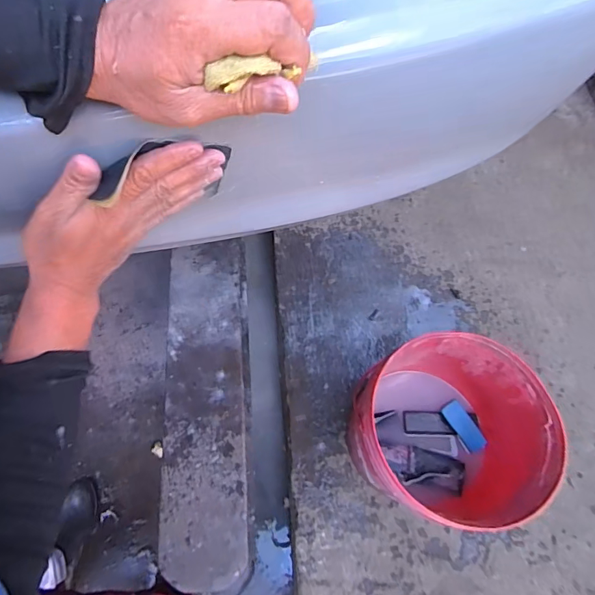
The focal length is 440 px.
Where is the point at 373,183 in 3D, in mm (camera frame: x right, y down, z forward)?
(71, -110, 421)

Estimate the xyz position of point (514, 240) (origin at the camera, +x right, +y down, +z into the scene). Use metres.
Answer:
(0.614, -0.168, 1.328)

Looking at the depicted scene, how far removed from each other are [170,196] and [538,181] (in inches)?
54.32

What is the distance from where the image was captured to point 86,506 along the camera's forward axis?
109.0 cm

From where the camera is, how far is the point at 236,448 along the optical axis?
69.3 cm

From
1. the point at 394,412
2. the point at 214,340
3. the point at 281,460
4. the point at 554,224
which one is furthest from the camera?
the point at 554,224

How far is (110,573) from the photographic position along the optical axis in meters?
1.054

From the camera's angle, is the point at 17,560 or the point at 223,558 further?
the point at 223,558

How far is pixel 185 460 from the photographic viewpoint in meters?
0.687

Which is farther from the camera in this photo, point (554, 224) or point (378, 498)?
point (554, 224)

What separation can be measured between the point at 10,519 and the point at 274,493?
93.3 centimetres

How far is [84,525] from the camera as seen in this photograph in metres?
1.062

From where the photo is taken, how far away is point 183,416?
2.329 feet

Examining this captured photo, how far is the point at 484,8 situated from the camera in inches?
11.17

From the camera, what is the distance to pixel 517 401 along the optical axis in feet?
2.957

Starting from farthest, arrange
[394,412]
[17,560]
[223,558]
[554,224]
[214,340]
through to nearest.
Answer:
[554,224] → [394,412] → [214,340] → [223,558] → [17,560]

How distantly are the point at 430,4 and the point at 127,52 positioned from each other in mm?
192

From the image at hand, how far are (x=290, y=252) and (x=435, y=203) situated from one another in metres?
0.464

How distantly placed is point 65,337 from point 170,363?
1.388 ft

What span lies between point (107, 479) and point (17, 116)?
1072 millimetres

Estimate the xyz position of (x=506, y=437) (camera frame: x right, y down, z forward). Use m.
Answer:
(0.419, 0.281, 0.978)

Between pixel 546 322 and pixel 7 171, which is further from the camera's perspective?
pixel 546 322

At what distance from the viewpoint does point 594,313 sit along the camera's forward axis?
126.6cm
